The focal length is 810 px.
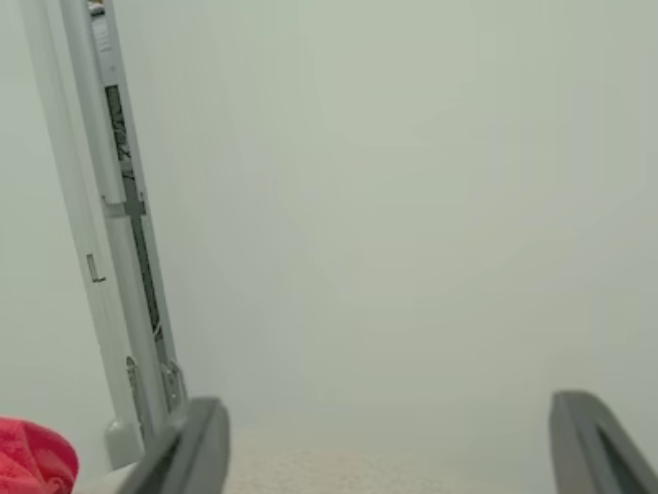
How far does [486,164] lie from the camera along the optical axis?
0.84 metres

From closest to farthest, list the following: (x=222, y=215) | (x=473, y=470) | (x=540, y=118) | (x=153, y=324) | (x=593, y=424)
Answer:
(x=593, y=424) < (x=540, y=118) < (x=473, y=470) < (x=222, y=215) < (x=153, y=324)

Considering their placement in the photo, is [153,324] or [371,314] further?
[153,324]

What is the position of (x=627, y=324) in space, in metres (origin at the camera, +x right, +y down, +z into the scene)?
(0.285, 0.074, 0.759)

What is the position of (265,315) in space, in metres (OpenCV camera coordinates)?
(-0.090, 0.100, 1.163)

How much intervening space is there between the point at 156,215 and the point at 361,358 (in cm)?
45.2

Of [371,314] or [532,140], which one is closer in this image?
[532,140]

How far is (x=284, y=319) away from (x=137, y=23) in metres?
0.48

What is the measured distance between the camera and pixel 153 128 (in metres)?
1.26

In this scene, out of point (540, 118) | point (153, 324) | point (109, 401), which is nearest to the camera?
point (540, 118)

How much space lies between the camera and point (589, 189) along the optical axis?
0.77m

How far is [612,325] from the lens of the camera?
77.0 centimetres

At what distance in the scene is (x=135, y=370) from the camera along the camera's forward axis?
134.9 centimetres

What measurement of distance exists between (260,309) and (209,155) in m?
0.23

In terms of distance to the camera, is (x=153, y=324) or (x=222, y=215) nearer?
(x=222, y=215)

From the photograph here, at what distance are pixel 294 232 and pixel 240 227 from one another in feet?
0.38

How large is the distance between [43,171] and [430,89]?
466 millimetres

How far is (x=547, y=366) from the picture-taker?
2.728 feet

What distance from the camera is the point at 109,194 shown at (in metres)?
1.26

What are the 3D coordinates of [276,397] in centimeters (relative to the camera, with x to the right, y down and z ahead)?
(-7.6, 22.3, 118.2)

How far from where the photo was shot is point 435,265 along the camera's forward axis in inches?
36.06

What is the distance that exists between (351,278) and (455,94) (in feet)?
0.89

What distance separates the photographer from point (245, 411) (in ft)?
4.06
